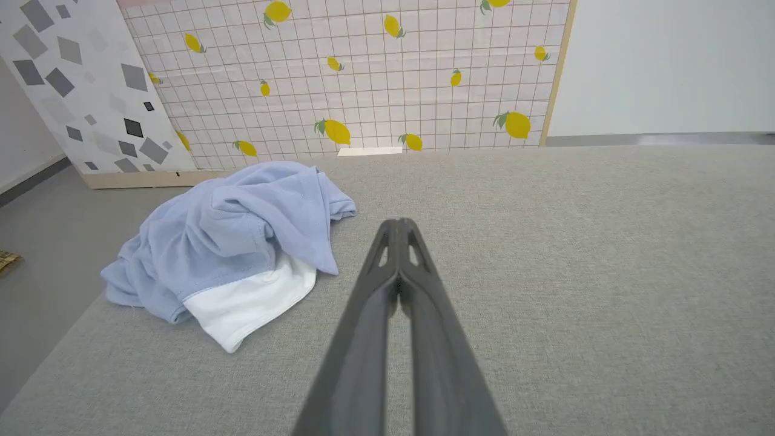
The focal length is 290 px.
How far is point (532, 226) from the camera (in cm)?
31.1
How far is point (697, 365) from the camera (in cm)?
19.6
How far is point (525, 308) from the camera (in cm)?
24.0
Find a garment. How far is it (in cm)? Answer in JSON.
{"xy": [236, 236], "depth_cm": 23.1}
